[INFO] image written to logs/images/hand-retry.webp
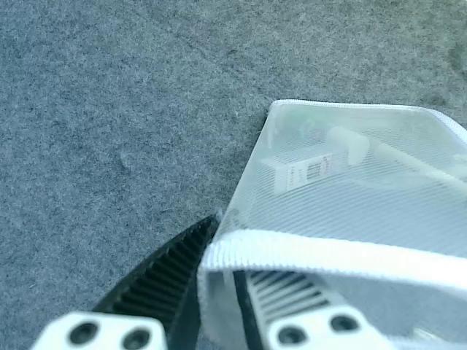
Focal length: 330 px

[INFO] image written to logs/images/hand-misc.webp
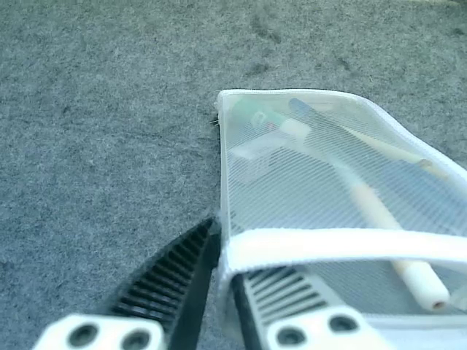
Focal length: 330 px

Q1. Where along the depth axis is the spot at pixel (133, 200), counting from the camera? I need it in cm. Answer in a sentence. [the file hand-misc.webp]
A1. From the lens, the spot at pixel (133, 200) is about 26.9 cm away.

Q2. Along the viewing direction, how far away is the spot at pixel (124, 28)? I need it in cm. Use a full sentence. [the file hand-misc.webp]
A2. The distance from the camera to the spot at pixel (124, 28) comes out to 31.1 cm.

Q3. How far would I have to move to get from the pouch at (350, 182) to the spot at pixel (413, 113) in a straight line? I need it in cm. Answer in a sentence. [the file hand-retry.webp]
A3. The pouch at (350, 182) and the spot at pixel (413, 113) are 7.9 cm apart.

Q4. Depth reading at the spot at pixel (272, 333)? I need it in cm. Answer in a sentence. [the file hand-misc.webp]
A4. Looking through the camera, the spot at pixel (272, 333) is about 7.1 cm away.

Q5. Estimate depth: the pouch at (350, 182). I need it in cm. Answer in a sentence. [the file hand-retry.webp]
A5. The camera sees the pouch at (350, 182) at a depth of 24.5 cm.

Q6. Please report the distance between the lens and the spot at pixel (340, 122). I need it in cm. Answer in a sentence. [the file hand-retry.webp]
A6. The spot at pixel (340, 122) is at a depth of 25.5 cm.

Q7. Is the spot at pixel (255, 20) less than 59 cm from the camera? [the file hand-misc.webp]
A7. yes

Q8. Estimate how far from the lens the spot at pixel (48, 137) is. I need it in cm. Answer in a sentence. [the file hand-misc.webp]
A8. The picture puts the spot at pixel (48, 137) at a depth of 28.9 cm.

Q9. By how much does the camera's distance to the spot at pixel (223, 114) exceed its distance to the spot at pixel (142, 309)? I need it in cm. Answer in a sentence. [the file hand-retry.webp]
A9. Measured from the camera, the spot at pixel (223, 114) sits behind the spot at pixel (142, 309) by 18.8 cm.

